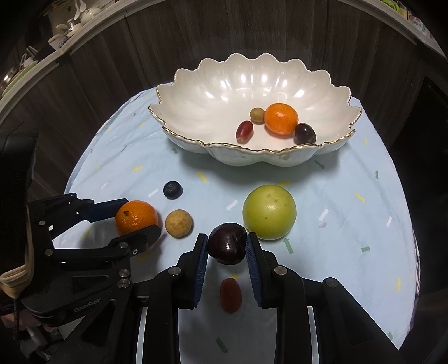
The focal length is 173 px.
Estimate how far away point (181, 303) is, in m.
0.06
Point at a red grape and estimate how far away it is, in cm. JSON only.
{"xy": [244, 131], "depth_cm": 20.5}
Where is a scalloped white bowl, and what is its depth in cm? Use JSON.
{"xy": [213, 104], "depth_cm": 27.0}
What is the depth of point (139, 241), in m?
0.13
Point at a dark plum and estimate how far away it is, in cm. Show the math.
Position in the image: (227, 244)
Endpoints: (225, 264), (228, 222)
Size in the image = √((228 - 225)² + (264 - 222)²) = 42 px
True size ≈ 2.8 cm
Distance = focal length · true size / size in the image = 173 · 2.8 / 42 = 11.5 cm
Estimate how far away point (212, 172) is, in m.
0.20
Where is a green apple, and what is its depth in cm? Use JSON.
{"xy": [269, 212], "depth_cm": 12.9}
